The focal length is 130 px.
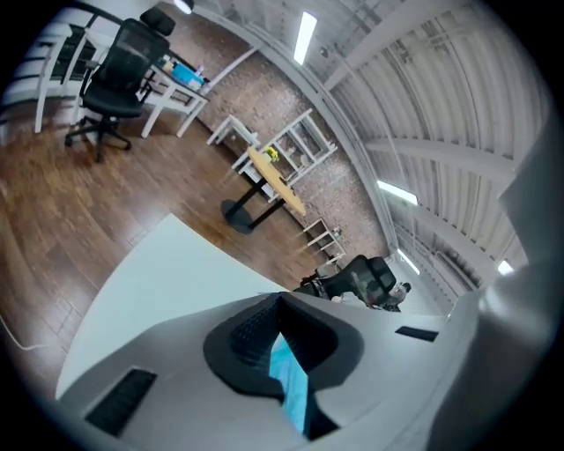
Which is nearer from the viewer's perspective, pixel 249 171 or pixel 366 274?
pixel 366 274

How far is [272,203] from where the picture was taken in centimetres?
343.7

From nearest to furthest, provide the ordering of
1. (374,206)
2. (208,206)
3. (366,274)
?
1. (366,274)
2. (208,206)
3. (374,206)

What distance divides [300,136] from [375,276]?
3.23 meters

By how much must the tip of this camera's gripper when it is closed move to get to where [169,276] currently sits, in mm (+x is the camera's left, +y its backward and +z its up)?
(145, -23, -16)

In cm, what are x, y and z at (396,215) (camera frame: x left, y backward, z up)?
(-393.8, -361.4, 20.8)

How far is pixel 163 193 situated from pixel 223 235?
716mm

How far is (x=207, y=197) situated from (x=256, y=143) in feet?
5.51

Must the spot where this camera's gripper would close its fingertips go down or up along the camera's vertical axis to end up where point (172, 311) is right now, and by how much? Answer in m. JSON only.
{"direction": "down", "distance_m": 0.049}

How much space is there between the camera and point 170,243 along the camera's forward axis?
0.16 meters

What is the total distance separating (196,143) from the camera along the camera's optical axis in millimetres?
1982

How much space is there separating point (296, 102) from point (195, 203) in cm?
320.4

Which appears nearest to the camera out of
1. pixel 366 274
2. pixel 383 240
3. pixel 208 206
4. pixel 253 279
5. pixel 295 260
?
pixel 253 279

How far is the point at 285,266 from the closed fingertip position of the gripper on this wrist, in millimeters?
1957

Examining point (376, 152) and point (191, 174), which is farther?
point (376, 152)

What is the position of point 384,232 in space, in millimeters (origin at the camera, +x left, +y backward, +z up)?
(-4100, -4350, -443)

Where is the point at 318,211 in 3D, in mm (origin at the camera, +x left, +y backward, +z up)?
(-1226, -3992, 301)

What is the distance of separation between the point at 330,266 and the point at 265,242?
3236 mm

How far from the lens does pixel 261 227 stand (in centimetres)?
210.9

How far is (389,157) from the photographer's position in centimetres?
231.5

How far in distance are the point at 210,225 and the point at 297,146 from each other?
2863mm

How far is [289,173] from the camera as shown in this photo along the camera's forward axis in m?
3.42

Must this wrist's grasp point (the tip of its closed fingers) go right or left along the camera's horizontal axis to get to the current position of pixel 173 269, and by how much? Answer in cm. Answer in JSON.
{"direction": "left", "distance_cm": 14.6}

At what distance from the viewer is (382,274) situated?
1.00 meters

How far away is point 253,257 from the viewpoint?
1.51m

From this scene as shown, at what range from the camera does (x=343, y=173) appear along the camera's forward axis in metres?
3.39
